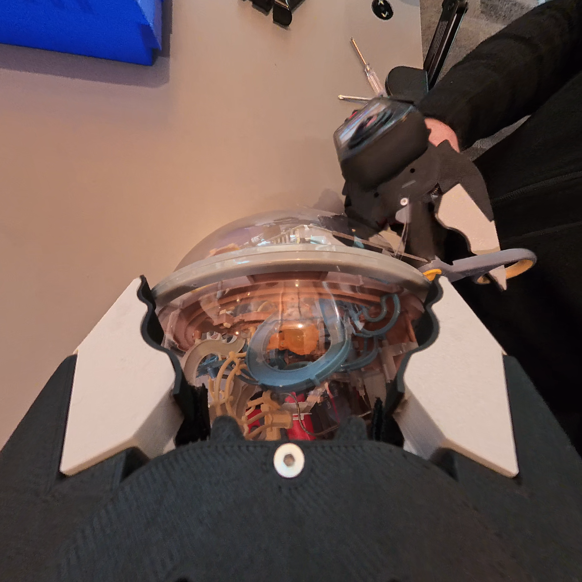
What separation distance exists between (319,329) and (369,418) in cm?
7.2

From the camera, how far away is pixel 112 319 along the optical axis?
0.300 feet

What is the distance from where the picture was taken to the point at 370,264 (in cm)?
11.3

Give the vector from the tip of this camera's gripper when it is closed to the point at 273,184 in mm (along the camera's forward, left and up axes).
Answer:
(159, 22, 120)

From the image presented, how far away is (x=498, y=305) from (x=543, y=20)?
30.9 centimetres

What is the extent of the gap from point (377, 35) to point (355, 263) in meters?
0.45

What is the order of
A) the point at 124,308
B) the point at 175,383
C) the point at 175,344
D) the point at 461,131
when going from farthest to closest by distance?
the point at 461,131 → the point at 175,344 → the point at 124,308 → the point at 175,383

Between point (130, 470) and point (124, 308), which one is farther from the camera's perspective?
point (124, 308)

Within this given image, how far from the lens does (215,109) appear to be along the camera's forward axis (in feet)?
1.00

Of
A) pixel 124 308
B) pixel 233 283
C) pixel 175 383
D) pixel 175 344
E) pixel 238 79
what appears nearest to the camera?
pixel 175 383

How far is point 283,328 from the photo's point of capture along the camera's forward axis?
13.0 cm

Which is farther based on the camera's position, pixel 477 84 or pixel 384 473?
pixel 477 84

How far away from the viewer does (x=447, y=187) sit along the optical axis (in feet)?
0.63

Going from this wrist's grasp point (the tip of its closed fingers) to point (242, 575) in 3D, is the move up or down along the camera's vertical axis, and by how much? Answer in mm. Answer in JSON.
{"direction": "down", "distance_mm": 58}

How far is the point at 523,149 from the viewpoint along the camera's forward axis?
26.4 cm

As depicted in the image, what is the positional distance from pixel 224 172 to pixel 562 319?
0.39 metres

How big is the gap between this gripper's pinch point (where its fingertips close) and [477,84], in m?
0.29

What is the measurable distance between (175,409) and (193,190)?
283mm

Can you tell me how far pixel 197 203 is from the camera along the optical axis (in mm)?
291

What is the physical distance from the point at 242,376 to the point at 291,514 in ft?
0.34

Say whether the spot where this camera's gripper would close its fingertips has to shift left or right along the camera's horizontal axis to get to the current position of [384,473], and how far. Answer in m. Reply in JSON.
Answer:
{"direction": "right", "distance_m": 0.018}

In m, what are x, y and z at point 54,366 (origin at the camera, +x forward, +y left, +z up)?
(0.250, 0.243, -0.078)

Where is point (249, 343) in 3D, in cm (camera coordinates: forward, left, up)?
(13.3, 2.2, -2.9)

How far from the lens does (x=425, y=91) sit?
0.36m

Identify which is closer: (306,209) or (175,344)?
(175,344)

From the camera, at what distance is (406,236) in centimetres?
20.3

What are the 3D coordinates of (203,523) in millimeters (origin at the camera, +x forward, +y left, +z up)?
(41, 15, -39)
